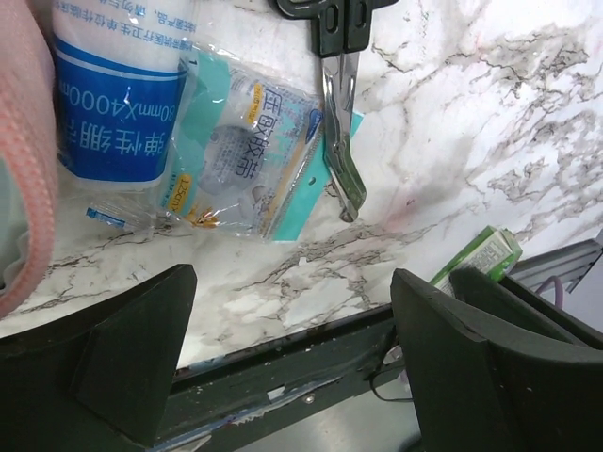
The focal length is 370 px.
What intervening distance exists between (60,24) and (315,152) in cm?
11.3

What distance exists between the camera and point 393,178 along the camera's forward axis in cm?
22.3

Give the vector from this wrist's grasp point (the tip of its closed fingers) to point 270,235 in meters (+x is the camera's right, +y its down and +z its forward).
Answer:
(-0.011, -0.016, 0.046)

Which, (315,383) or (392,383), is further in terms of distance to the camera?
(392,383)

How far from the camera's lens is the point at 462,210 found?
28.6 cm

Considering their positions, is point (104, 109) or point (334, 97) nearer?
point (104, 109)

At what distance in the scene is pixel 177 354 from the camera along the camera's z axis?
0.432 ft

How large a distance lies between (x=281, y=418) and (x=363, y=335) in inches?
4.44

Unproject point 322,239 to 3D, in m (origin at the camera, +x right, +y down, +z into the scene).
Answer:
(0.011, 0.006, 0.225)

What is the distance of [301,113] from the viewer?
159 mm

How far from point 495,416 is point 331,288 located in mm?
196

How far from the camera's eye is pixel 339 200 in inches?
8.31

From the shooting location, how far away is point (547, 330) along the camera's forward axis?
0.164m

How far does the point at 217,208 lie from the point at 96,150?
0.189 feet

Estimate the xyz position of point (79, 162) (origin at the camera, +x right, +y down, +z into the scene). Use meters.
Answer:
(-0.062, -0.019, 0.101)

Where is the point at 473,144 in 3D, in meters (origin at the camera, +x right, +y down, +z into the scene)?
(0.112, -0.057, 0.242)

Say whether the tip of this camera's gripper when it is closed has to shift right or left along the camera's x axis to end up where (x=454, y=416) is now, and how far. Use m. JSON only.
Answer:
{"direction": "right", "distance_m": 0.041}

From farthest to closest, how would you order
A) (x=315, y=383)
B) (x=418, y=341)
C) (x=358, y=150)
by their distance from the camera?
(x=315, y=383)
(x=358, y=150)
(x=418, y=341)

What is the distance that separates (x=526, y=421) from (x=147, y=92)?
114 millimetres

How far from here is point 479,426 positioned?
0.238ft

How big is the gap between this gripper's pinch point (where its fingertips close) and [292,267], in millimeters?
78

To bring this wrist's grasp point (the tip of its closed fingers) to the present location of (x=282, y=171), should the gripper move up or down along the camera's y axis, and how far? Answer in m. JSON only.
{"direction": "up", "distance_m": 0.046}

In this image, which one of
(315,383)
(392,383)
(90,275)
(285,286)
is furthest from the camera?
(392,383)

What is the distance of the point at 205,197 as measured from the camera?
0.147 m

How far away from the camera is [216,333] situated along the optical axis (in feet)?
0.753

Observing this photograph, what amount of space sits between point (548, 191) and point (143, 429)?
1.242ft

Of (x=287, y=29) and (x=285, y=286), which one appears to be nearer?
(x=287, y=29)
